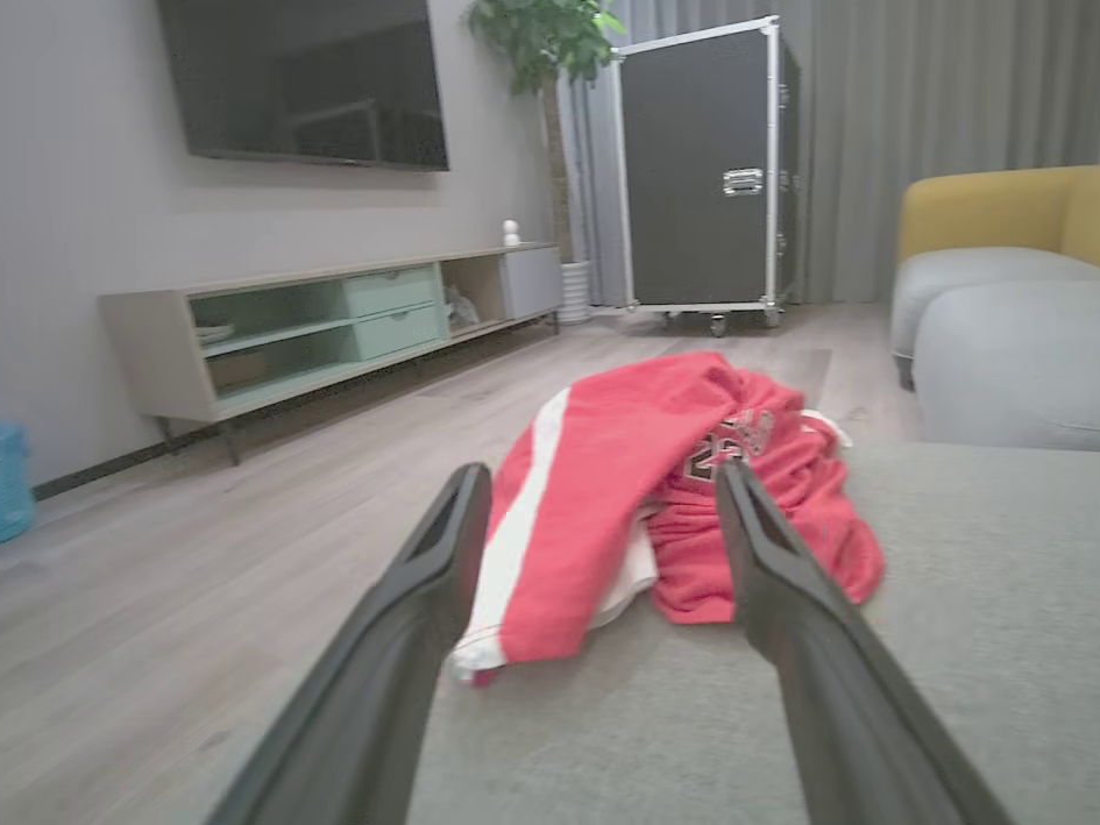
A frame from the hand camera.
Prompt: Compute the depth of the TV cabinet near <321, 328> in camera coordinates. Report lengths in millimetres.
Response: about 1880 millimetres

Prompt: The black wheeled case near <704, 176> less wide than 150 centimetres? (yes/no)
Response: yes

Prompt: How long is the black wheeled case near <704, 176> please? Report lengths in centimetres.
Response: about 118.8 centimetres

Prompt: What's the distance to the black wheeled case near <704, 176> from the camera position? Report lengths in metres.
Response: about 2.551 metres

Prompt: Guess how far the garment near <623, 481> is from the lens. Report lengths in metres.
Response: about 0.302 metres

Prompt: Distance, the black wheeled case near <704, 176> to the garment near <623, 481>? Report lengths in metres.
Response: about 2.584 metres

